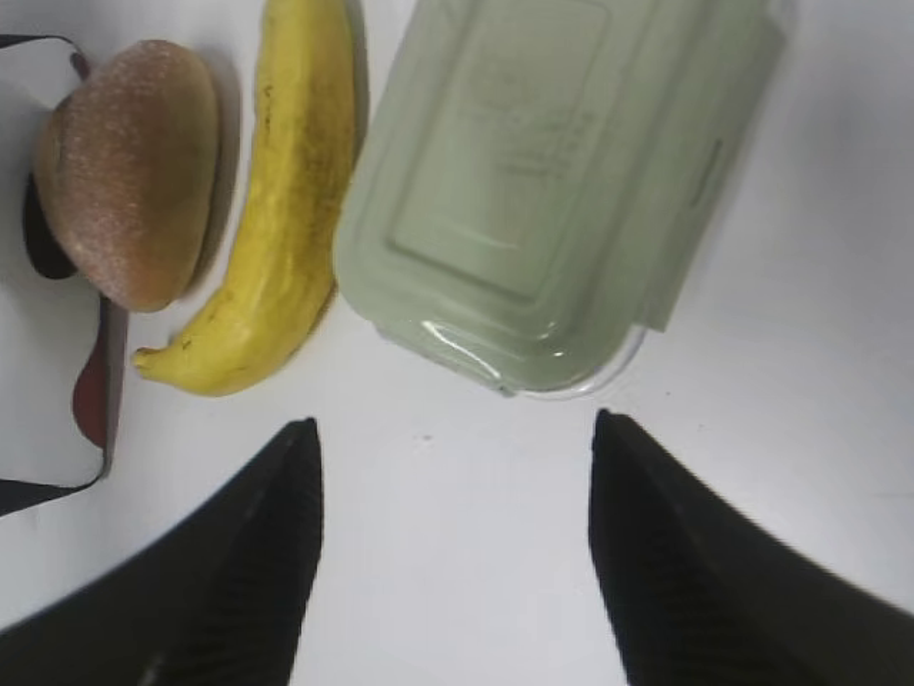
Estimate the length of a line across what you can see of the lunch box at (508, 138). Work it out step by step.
True size ~ 10.5 cm
Edge pixels: (386, 88), (709, 222)
Size in pixels = sqrt((709 - 386)**2 + (222 - 88)**2) = 350 px
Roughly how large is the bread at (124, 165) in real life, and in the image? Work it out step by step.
True size ~ 10.7 cm
Edge pixels: (106, 296), (143, 41)
Size in pixels = sqrt((143 - 106)**2 + (296 - 41)**2) = 258 px
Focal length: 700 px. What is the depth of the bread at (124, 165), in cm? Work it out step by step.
Depth = focal length * true size / size in pixels = 700 * 10.7 / 258 = 29.0 cm
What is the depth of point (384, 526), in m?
0.273
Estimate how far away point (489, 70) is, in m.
0.201
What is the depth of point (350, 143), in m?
0.275
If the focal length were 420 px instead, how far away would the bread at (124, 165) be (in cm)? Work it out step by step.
Depth = focal length * true size / size in pixels = 420 * 10.7 / 258 = 17.4 cm
